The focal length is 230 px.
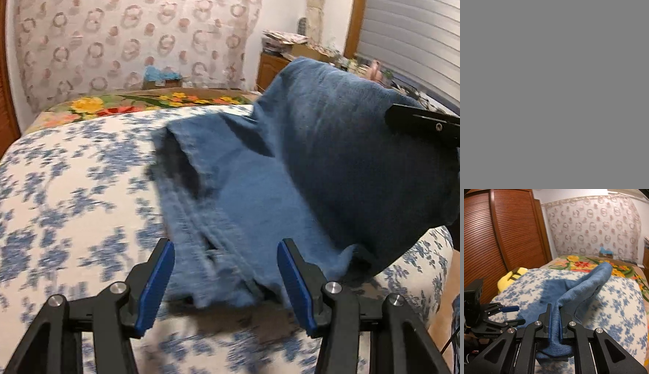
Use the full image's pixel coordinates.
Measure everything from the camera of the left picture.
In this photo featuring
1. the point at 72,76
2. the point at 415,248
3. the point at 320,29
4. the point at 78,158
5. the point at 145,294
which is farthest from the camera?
the point at 320,29

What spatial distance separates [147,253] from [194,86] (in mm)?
2090

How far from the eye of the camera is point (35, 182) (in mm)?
216

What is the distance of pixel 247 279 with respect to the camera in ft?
0.49

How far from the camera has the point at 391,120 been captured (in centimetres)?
12.4

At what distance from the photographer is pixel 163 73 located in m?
1.77

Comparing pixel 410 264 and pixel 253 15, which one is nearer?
pixel 410 264

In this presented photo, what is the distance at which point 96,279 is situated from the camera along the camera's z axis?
0.15 m

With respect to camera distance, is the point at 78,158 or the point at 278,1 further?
the point at 278,1

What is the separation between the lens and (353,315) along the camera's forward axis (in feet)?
0.19

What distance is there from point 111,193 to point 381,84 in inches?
68.19

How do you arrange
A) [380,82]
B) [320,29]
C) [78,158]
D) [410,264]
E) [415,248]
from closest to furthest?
[410,264] < [415,248] < [78,158] < [380,82] < [320,29]

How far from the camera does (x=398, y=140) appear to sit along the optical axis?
0.13 m

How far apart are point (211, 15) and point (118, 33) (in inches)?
32.69

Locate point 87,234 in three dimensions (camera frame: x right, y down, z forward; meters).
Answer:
(-0.135, 0.046, 0.182)

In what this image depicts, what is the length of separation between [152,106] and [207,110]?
82.4 centimetres

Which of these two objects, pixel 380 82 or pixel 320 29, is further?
pixel 320 29

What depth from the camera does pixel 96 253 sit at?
0.17 meters

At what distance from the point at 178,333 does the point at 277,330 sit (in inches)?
2.90

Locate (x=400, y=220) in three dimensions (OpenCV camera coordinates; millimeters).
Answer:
(131, 26, 137)

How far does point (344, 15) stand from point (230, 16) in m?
1.05

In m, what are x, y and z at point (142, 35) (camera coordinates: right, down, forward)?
(-0.742, -1.285, 1.513)

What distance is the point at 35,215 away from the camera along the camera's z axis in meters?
0.18
